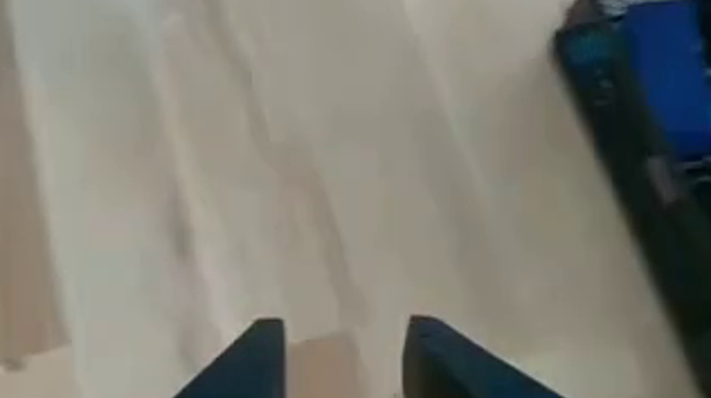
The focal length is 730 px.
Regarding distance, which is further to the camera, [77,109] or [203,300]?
[77,109]

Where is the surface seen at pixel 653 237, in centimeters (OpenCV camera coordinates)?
(8.8, 1.2, 22.7)

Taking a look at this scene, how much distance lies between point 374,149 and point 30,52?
12.3 cm

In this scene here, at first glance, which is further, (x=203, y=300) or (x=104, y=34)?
(x=104, y=34)

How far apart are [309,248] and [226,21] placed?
87 millimetres

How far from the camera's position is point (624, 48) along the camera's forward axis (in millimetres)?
229

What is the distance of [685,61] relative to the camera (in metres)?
0.232

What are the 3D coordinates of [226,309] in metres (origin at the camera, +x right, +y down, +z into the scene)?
(-0.039, 0.033, 0.218)

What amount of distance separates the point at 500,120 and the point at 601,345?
0.077m

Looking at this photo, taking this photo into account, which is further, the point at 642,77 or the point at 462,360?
the point at 642,77

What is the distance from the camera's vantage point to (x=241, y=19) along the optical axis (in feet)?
0.834

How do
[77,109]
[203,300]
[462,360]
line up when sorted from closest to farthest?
[462,360] → [203,300] → [77,109]

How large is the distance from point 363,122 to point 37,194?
0.354 feet

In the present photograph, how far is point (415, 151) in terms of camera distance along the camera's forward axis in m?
0.240

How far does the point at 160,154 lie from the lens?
0.235 meters

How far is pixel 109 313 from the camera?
21.5cm

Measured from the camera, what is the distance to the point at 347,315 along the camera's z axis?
8.63 inches

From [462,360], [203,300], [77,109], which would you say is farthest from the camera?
[77,109]

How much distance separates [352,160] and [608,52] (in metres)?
0.084

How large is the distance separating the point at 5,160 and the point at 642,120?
199 mm

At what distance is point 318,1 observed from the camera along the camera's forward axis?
0.848 feet

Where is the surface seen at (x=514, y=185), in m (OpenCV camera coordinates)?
(0.049, -0.004, 0.237)

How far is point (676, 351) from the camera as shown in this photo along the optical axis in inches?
8.72
